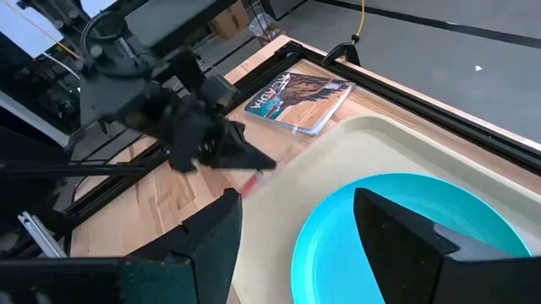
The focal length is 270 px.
### For this image, determine the depth of the surface at (276, 186). [feet] Number only.
1.6

### Between the surface at (467, 84) and the surface at (31, 127), which is further from where the shot was taken?
surface at (31, 127)

### How far away does the surface at (264, 98) sit from the point where this was shot? [feet] Number only.
2.2

### Give the depth of the surface at (19, 127) relative to the camera. [feet] Number only.
9.4

### How far does the camera sit from the surface at (67, 133)? [feet] Number only.
10.9

### From the camera, how far is the surface at (364, 185)? [feet] Number only.
1.3

### Quick check: how far is the surface at (19, 127) from the surface at (467, 84)? [feet] Number only.
13.2

